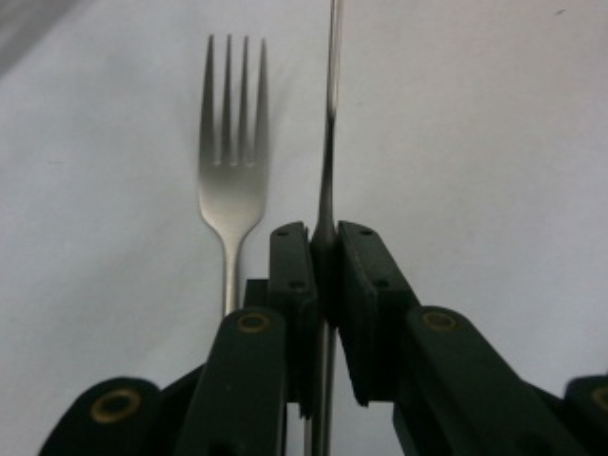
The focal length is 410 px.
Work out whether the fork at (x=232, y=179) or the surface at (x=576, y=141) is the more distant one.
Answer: The surface at (x=576, y=141)
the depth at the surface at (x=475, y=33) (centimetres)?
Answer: 16.9 centimetres
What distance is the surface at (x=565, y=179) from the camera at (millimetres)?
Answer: 171 millimetres
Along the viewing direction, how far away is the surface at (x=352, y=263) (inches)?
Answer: 3.4 inches
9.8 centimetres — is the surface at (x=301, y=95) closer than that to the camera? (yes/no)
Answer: No
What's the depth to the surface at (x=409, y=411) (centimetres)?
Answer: 7.0 centimetres
